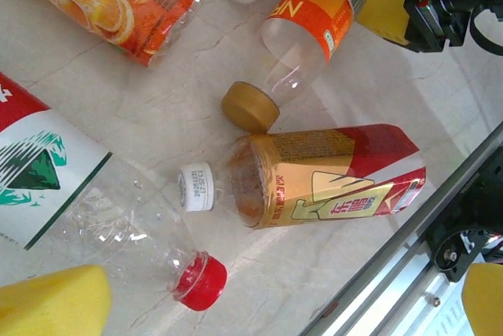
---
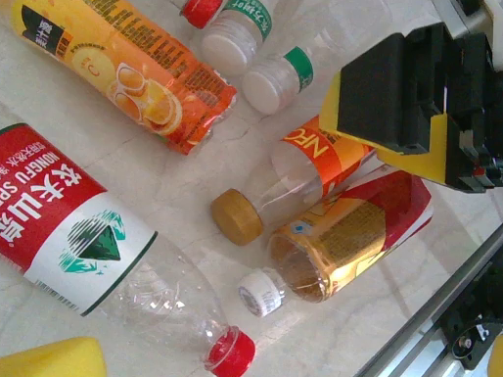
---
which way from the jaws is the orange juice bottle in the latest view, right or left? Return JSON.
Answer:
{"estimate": "left"}
